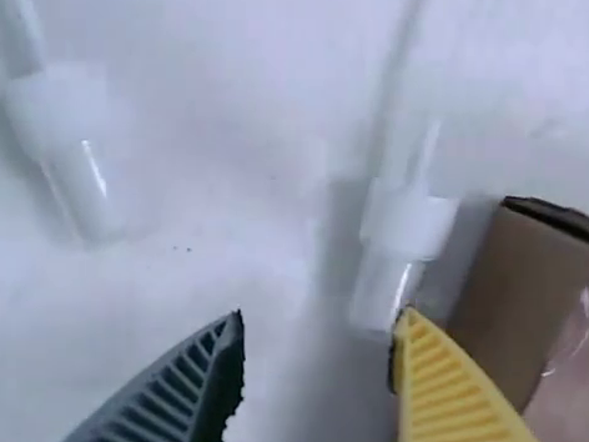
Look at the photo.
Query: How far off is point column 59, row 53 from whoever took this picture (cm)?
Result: 13.3 centimeters
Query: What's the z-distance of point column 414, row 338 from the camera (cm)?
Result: 12.0 centimeters
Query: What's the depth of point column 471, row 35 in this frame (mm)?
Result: 142 millimeters
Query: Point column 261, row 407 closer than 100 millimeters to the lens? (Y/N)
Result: N
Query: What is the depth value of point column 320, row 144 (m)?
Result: 0.144 meters
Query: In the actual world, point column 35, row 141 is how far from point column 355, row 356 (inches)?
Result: 4.0 inches
